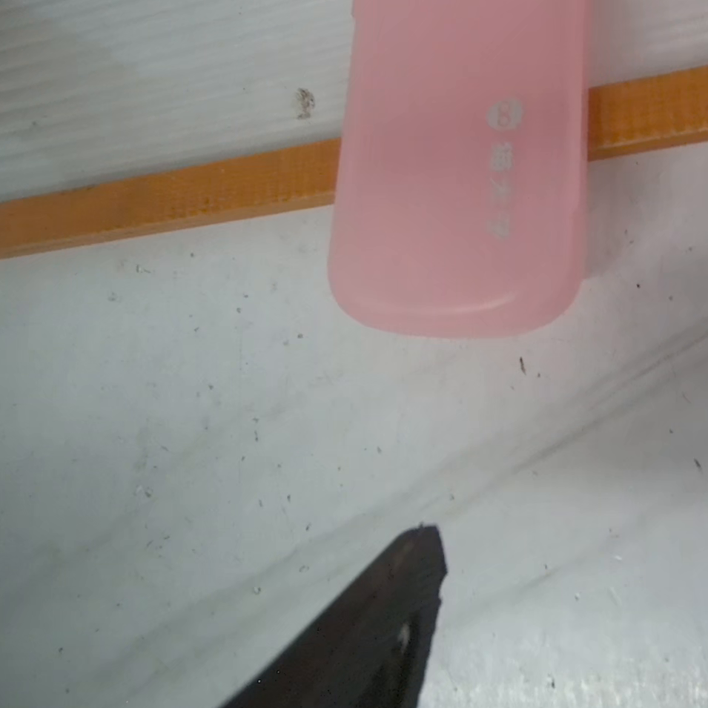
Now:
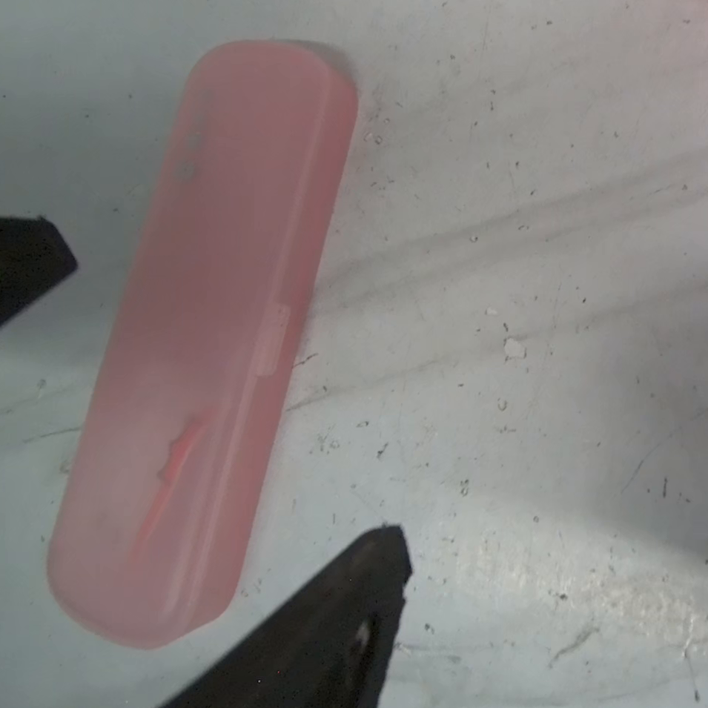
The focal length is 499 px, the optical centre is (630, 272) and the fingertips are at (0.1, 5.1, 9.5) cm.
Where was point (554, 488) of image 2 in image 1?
out of view
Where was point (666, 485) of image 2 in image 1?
out of view
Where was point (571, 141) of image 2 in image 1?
[337, 464]
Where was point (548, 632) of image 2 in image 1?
out of view
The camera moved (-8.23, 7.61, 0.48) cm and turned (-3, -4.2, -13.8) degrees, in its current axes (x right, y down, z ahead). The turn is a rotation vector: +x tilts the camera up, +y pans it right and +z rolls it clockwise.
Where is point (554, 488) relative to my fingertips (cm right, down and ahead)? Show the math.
Match in image 1: out of view, so can't triangulate
Estimated depth ≈ 16.8 cm
Right of the camera ≈ -2.5 cm
Down from the camera ≈ 6.8 cm
Offset = (right, down, depth) - fingertips = (-2.5, 6.8, 16.8) - (0.1, 5.1, 9.5) = (-2.6, 1.7, 7.3) cm
Is that point where the fingertips would close? no
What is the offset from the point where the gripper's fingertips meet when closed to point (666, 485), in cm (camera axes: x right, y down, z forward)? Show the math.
Match in image 1: out of view, so can't triangulate
Estimated depth ≈ 16.0 cm
Right of the camera ≈ 1.2 cm
Down from the camera ≈ 6.4 cm
Offset = (right, down, depth) - fingertips = (1.2, 6.4, 16.0) - (0.1, 5.1, 9.5) = (1.1, 1.3, 6.5) cm
Is that point where the fingertips would close? no
